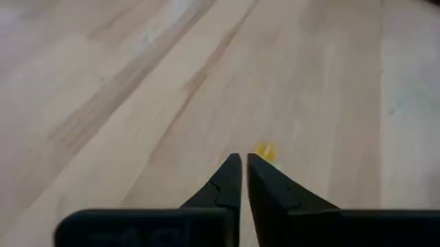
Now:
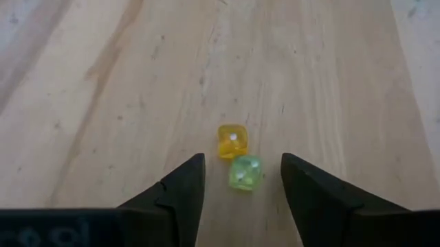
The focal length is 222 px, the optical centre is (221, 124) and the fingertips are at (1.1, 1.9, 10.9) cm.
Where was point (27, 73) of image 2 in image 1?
[143, 80]
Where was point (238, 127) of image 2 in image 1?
[271, 145]
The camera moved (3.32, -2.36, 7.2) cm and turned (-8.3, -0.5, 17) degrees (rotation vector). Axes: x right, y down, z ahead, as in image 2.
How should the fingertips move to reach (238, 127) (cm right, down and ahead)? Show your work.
Match in image 1: (271, 145)
Lens distortion: small
With the camera's turn undone = (271, 145) rotated by (8.3, 0.5, -17) degrees = (272, 97)
Disparity in x = 272 - 238 = 34 px
Pixels from centre = 272 - 221 = 51 px
Depth = (focal length · move right - pixels from centre · move ahead) / disparity = (222 · 3.32 - 51 · 7.2) / 34 = (737.04 - 367.2) / 34 = 369.84 / 34 = 10.9 cm
Right of the camera = (x - centre x) · depth / focal length = (238 - 221) · 10.9 / 222 = 0.8 cm
Down from the camera = (y - centre y) · depth / focal length = (127 - 124) · 10.9 / 222 = 0.1 cm
From the fingertips = (right, down, depth) - fingertips = (0.8, 0.1, 10.9) - (1.1, 1.9, 10.9) = (-0.3, -1.8, 0.0) cm
If I closed now, would that point be between the fingertips? maybe
